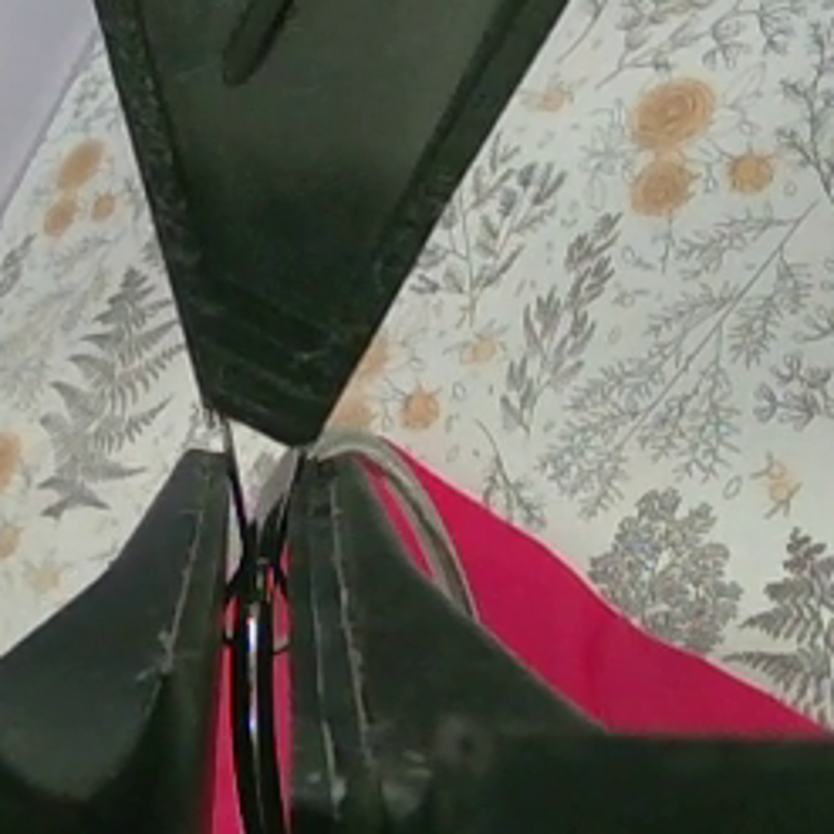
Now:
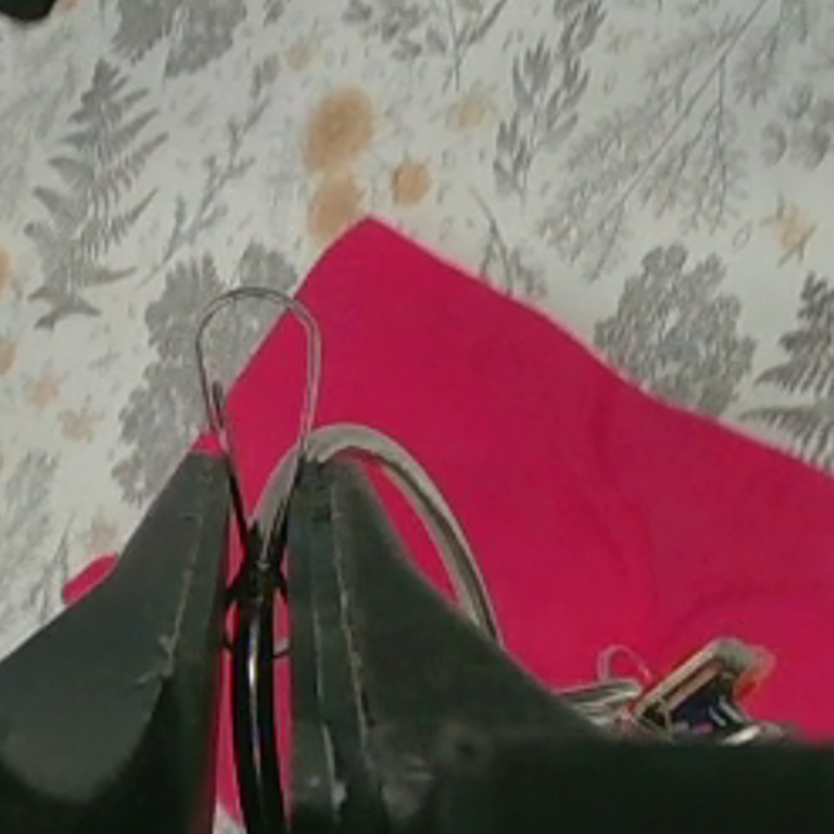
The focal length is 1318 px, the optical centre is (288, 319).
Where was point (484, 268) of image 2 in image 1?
[487, 495]
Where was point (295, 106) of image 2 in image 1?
hidden
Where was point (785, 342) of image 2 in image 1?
[769, 591]
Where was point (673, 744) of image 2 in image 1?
on the gripper
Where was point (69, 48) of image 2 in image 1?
[101, 252]
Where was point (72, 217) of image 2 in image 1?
[88, 413]
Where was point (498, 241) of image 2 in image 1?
[501, 472]
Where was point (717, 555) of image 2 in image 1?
hidden
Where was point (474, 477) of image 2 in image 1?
hidden
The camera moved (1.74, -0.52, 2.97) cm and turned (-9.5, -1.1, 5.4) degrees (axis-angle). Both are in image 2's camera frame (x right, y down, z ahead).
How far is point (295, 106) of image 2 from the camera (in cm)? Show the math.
Match in image 1: hidden, so can't triangulate
Estimated depth ≈ 61.2 cm
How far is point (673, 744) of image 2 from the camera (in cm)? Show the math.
Match in image 1: it moves with the camera, so can't triangulate
Estimated depth ≈ 3.4 cm
